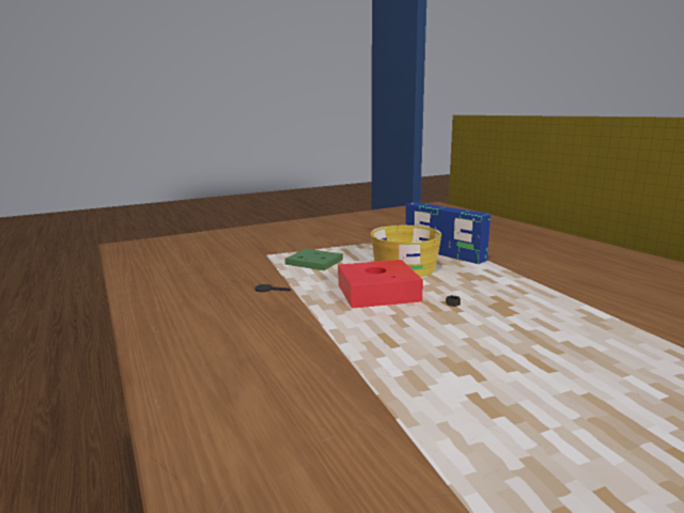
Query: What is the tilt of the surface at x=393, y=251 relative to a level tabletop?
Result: 83 degrees
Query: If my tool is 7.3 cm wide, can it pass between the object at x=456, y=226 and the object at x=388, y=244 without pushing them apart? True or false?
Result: false
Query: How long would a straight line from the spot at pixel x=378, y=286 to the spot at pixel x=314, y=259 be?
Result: 18.5 cm
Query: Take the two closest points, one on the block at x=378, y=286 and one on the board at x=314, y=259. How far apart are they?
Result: 6.5 cm
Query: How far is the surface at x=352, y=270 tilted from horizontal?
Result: 0 degrees
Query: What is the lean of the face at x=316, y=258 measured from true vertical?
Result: 89 degrees
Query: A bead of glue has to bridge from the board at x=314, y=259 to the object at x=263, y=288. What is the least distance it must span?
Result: 8.7 cm
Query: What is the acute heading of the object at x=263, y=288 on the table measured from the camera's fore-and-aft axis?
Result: 77 degrees
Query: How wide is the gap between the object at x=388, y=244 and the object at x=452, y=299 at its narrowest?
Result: 9.3 cm
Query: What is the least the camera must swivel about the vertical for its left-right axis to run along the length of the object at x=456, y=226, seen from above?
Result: 47 degrees
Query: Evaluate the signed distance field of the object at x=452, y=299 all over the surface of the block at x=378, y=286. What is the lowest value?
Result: 2.8 cm
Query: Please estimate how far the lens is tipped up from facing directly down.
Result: 73 degrees
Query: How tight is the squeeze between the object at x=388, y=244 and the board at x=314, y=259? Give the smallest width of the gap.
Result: 5.7 cm
